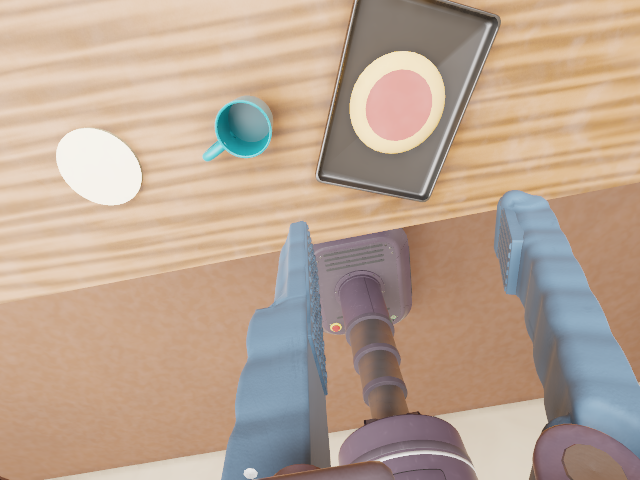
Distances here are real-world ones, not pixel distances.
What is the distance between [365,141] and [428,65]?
108 mm

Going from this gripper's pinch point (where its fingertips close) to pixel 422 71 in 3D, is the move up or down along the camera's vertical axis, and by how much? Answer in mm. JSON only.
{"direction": "up", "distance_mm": 196}

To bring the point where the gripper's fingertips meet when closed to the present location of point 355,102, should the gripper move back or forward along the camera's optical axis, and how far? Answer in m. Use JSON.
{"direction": "forward", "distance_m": 0.196}

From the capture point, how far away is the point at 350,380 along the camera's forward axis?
1889 mm

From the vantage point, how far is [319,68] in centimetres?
38.8

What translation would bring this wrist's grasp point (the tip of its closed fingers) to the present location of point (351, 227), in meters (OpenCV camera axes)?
(0.050, -0.022, 0.290)

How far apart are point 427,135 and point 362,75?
110mm

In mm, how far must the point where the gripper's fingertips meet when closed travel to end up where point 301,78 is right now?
269

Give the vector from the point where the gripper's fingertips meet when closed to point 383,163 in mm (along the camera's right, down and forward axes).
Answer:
(88, -104, 241)

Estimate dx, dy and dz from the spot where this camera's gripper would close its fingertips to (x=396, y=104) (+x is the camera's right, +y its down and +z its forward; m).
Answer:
(0.095, -0.163, 0.196)

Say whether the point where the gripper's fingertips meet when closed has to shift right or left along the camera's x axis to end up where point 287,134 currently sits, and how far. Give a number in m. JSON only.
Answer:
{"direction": "left", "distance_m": 0.037}

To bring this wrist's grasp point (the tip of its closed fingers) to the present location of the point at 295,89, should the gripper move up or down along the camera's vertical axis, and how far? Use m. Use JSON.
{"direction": "up", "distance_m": 0.181}

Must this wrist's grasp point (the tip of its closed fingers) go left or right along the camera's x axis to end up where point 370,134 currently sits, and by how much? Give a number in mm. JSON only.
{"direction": "right", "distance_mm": 67}

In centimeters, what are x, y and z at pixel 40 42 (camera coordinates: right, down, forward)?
(-29.9, -21.1, 36.1)

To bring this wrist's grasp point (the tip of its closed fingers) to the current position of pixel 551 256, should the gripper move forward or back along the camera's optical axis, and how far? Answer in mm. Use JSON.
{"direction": "back", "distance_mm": 73}

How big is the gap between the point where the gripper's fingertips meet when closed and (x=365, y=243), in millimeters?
1025

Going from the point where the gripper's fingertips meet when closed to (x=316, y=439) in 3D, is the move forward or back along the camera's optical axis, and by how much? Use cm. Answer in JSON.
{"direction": "back", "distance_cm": 10.9}

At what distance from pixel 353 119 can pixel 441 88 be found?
108 mm

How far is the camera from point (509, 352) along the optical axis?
1.846 metres

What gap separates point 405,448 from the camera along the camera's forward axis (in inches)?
26.04
